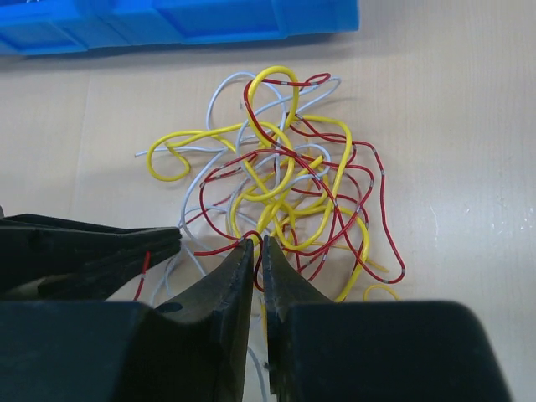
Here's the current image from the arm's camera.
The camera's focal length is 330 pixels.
fingertips to the blue bin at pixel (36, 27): 22.3cm
